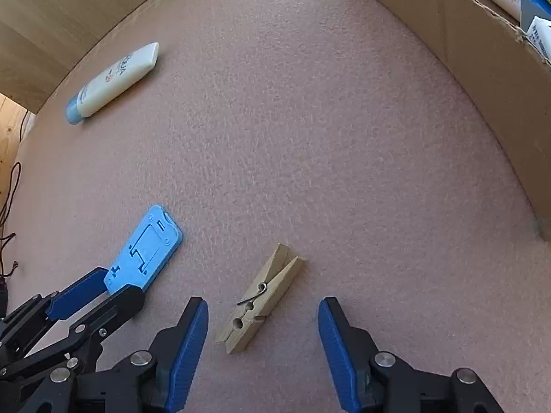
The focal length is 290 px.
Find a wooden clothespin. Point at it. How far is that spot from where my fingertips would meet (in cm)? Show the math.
Where the fingertips would meet: at (264, 309), depth ≈ 12.9 cm
Wooden clothespin: at (279, 269), depth ≈ 13.1 cm
Ahead = object depth - fingertip depth = 13.1 - 12.9 = 0.2 cm
Right of the fingertips ≈ 0.7 cm
Down from the fingertips ≈ -1.8 cm
Distance = √(ahead² + right² + down²) = √(0.2² + 0.7² + (-1.8)²) = 1.9 cm
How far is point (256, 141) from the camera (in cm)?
15.6
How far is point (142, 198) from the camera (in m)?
0.192
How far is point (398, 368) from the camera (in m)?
0.069
